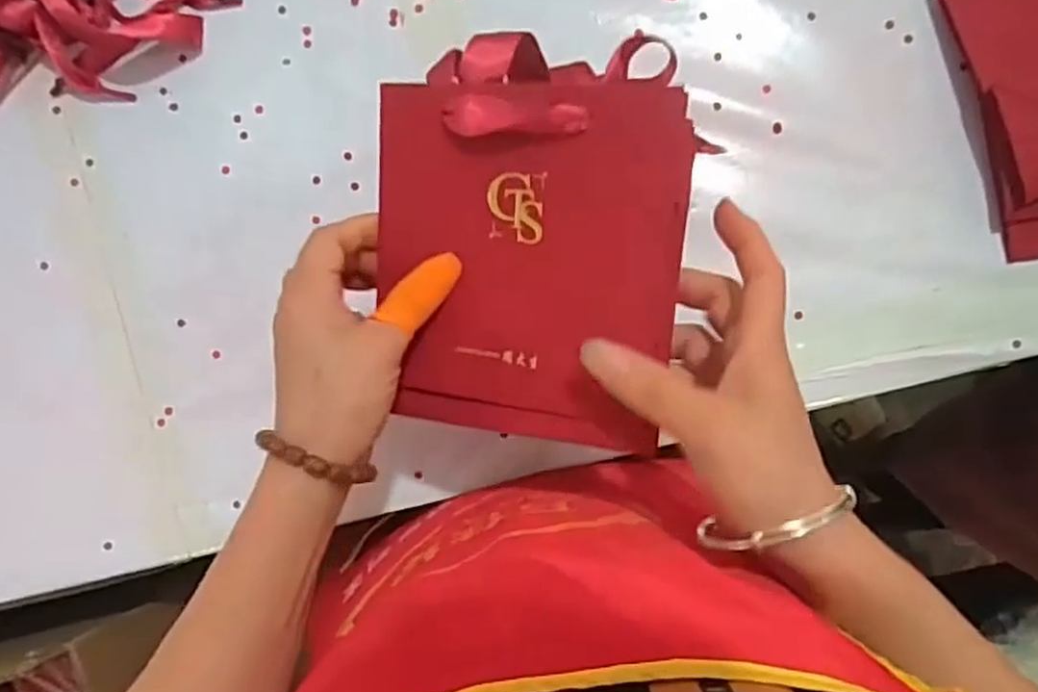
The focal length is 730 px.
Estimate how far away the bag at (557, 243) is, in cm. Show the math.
Opposite edges: (530, 33), (530, 438)
True span ~ 18.0 cm
Span in pixels = 438 - 33 = 405 px
Depth = focal length * true span / span in pixels = 730 * 18.0 / 405 = 32.4 cm
